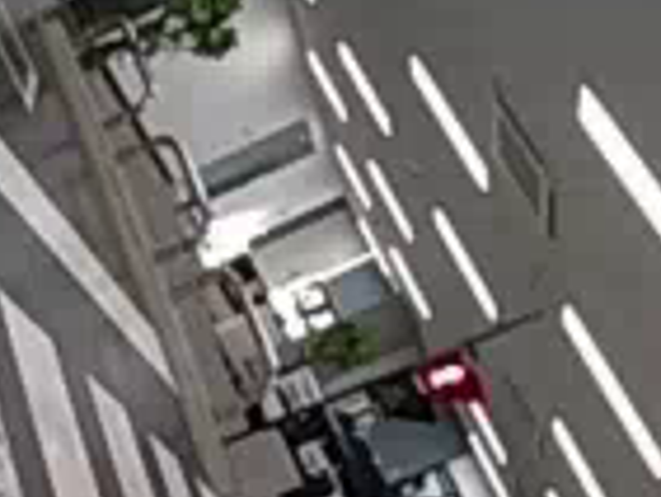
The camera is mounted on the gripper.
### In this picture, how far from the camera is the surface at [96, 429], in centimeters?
447 cm.

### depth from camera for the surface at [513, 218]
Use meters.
7.17 m.

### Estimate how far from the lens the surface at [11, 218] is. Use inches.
188 in.

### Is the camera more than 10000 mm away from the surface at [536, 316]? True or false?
False.

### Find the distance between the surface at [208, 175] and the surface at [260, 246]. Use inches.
28 in.

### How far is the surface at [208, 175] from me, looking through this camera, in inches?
331 in.

